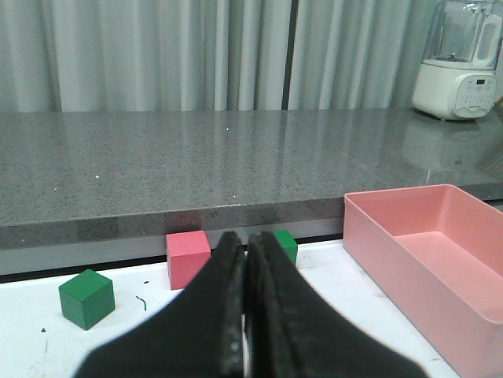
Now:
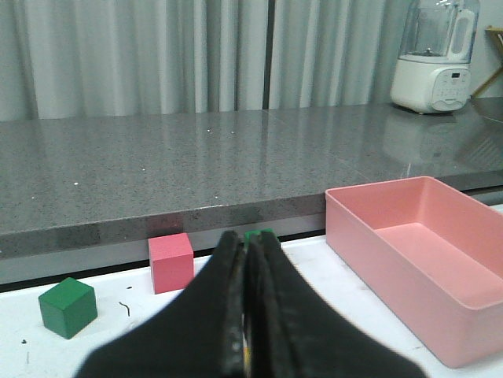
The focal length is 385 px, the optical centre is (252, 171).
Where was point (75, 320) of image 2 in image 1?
[94, 311]
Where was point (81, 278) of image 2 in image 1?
[100, 270]
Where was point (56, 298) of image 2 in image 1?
[76, 289]
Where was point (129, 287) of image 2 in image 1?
[146, 282]
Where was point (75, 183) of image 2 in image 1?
[96, 177]
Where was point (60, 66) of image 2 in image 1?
[85, 60]
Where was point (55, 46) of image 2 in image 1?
[80, 41]
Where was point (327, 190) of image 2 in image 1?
[346, 194]
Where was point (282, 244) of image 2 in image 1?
[299, 246]
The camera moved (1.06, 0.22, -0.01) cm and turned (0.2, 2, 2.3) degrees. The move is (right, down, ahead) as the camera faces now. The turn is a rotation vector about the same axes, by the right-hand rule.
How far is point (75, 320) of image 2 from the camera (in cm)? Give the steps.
Match in image 1: (94, 311)
Lens distortion: small
With the camera's turn undone = (94, 311) rotated by (-0.2, -2, -2.3) degrees = (84, 321)
Disparity in x = 84 - 75 = 9 px, too small to triangulate
Estimated depth ≈ 49.6 cm
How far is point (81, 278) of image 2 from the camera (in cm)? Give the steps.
Match in image 1: (100, 270)
Lens distortion: small
With the camera's turn undone = (100, 270) rotated by (-0.2, -2, -2.3) degrees = (88, 279)
Disparity in x = 88 - 81 = 7 px, too small to triangulate
Estimated depth ≈ 60.8 cm
